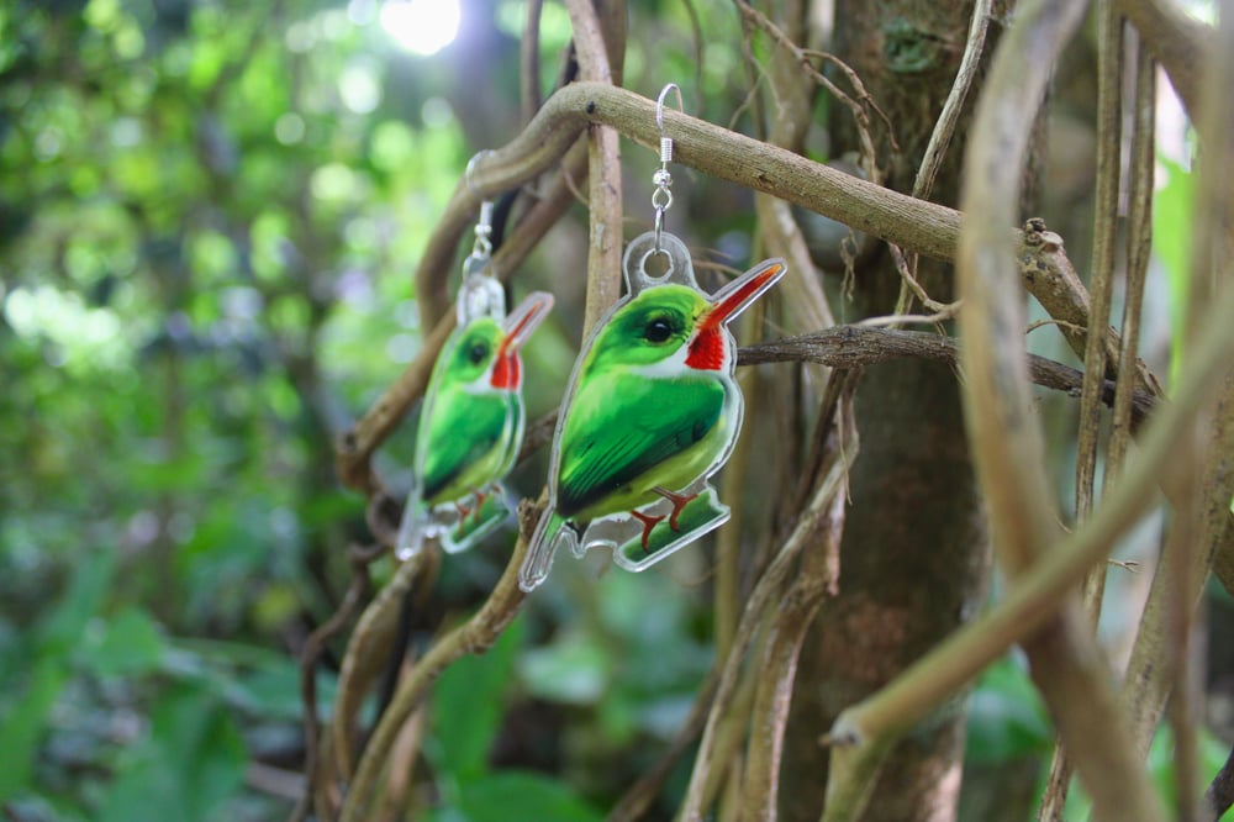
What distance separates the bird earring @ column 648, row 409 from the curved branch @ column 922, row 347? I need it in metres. 0.039 m
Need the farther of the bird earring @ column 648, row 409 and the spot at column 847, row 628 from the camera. the spot at column 847, row 628
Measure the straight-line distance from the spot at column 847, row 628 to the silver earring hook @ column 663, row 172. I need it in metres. 0.094 m
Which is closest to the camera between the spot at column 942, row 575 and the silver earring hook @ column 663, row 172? the silver earring hook @ column 663, row 172
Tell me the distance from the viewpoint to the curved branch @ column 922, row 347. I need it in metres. 0.192 m
